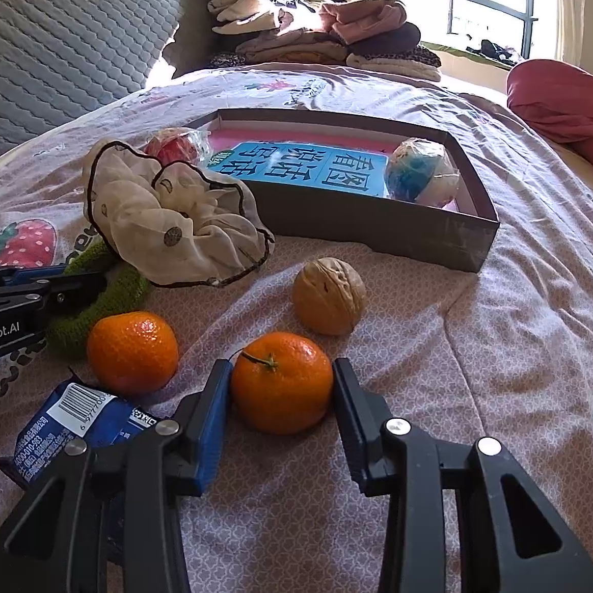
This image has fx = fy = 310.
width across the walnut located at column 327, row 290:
32 millimeters.
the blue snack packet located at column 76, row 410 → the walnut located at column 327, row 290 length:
112 millimeters.
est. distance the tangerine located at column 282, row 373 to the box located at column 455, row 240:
131 millimeters.
